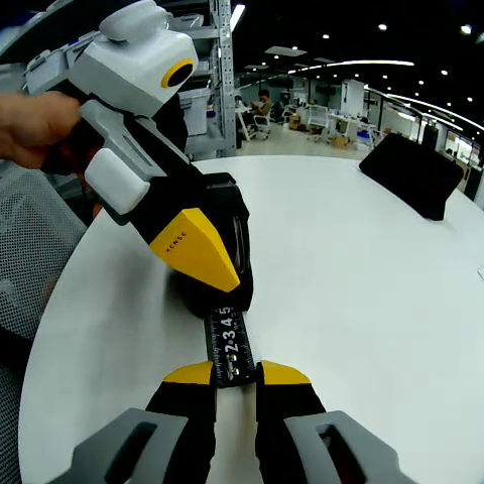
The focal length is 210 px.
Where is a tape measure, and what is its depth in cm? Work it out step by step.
Pixel: (227, 340)
Opposite edges: (207, 352), (248, 342)
Span in the image = sqrt((248 - 207)**2 + (352 - 342)**2) = 42 px
True span ~ 2.4 cm
Depth = focal length * true span / span in the image = 210 * 2.4 / 42 = 12.0 cm
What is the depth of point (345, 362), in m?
0.12
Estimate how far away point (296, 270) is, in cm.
18.8
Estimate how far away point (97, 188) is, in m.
0.08
